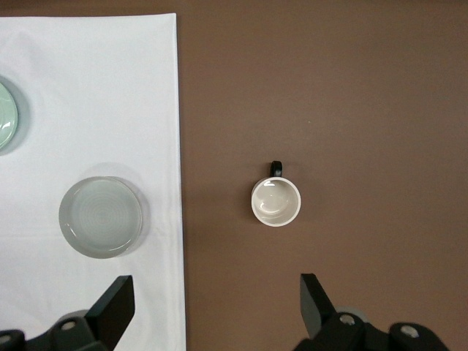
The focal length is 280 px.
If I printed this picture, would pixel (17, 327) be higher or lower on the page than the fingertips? lower
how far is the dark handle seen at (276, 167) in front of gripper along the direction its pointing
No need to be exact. 0.43 metres
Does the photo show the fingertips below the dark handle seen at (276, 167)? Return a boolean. true
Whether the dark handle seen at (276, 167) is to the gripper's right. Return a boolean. true
